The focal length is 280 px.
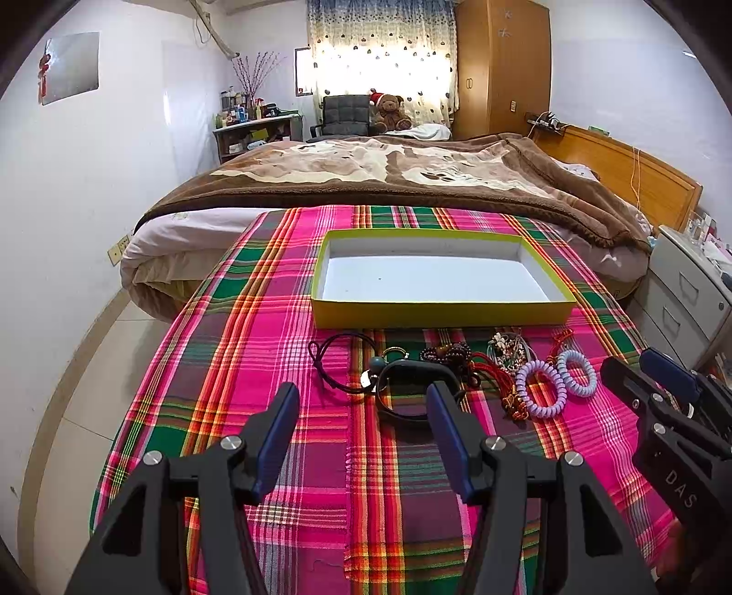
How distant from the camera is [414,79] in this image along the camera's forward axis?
6.252 feet

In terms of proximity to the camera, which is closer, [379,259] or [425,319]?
[425,319]

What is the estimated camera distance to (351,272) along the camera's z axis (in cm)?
33.1

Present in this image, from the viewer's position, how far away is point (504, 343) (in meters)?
0.234

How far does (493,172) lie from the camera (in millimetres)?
1101

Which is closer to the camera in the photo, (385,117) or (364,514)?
(364,514)

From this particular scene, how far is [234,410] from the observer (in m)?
0.195

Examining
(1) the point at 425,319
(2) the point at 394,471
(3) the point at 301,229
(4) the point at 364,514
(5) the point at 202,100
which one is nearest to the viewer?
(4) the point at 364,514

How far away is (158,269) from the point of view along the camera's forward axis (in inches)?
23.75

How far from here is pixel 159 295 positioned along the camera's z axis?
68.1 centimetres

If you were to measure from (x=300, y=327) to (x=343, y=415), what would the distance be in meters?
0.102

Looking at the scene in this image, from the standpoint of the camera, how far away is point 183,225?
56.5 centimetres

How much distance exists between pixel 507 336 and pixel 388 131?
8.367 feet

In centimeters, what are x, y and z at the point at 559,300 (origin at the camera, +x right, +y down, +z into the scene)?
(23.2, -1.7, 27.2)

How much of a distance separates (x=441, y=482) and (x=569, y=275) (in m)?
0.360

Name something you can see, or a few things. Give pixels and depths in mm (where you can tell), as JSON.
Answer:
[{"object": "brown blanket", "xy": [389, 174], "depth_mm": 884}, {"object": "black cord", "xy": [330, 362]}, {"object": "plaid cloth", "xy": [284, 321], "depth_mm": 270}, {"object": "purple coil band", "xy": [542, 389]}, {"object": "black wristband", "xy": [412, 394], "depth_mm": 210}, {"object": "shallow yellow-green box", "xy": [439, 314], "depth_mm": 247}]

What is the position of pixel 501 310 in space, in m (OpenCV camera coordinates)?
(0.132, -0.005, 0.243)

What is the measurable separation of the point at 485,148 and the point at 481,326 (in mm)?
1729
